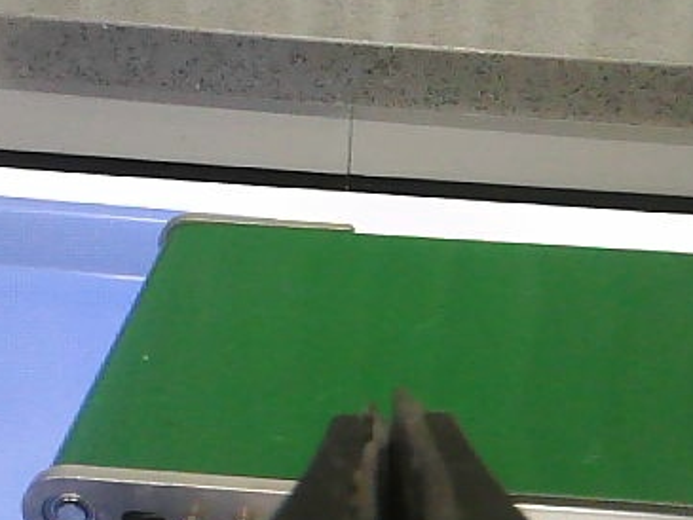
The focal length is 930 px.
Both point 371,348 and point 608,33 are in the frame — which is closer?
point 371,348

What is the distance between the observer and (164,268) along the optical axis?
0.355 m

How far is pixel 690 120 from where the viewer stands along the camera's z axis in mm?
543

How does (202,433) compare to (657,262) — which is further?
(657,262)

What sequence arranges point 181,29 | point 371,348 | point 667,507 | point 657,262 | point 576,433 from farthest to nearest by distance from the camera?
1. point 181,29
2. point 657,262
3. point 371,348
4. point 576,433
5. point 667,507

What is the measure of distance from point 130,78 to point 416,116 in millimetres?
171

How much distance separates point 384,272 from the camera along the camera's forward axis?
0.358m

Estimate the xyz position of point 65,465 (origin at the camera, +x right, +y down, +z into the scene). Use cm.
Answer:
(-7.7, 5.7, 26.1)

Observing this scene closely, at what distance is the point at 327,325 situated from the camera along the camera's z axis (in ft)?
1.073

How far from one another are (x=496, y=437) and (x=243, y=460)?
0.075m

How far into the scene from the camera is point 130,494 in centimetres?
25.8

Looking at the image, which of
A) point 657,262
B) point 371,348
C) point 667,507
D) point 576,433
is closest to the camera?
point 667,507

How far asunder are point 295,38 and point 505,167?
0.151 metres

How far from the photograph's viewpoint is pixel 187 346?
1.027ft

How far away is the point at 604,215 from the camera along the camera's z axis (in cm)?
55.0

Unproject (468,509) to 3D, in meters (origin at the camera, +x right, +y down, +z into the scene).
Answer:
(0.012, 0.025, 0.091)

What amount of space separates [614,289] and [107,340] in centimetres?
22.5

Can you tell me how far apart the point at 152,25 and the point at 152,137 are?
0.236 feet

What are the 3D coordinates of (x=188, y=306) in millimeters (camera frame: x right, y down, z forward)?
(-56, 17, 334)

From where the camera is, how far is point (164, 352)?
0.309m

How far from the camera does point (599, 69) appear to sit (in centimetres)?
52.8

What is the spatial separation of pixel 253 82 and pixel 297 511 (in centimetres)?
47.7

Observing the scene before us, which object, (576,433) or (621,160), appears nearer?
(576,433)
